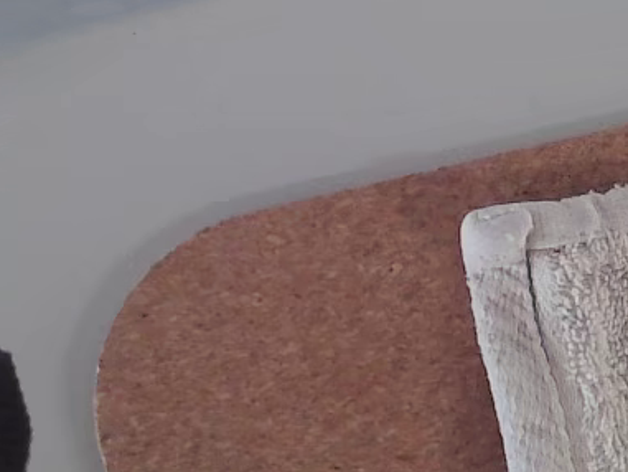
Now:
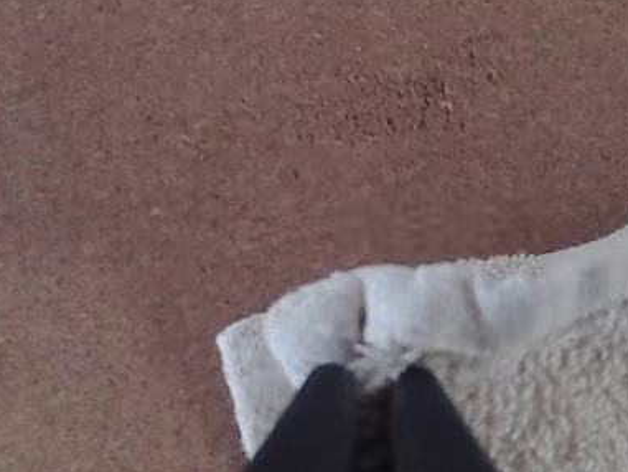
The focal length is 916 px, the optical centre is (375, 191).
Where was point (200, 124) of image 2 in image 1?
out of view
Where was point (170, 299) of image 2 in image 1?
out of view
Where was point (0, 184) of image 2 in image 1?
out of view
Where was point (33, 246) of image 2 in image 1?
out of view
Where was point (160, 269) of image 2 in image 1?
out of view
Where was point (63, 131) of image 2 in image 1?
out of view
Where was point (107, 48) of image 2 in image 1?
out of view
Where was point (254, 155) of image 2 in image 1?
out of view
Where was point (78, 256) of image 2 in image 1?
out of view
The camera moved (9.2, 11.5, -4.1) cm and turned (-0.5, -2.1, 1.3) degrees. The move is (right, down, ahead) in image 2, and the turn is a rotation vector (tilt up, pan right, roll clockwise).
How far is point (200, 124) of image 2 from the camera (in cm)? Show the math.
Match in image 1: out of view, so can't triangulate
Estimated depth ≈ 20.4 cm
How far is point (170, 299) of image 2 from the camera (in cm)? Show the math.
Match in image 1: out of view, so can't triangulate
Estimated depth ≈ 19.7 cm
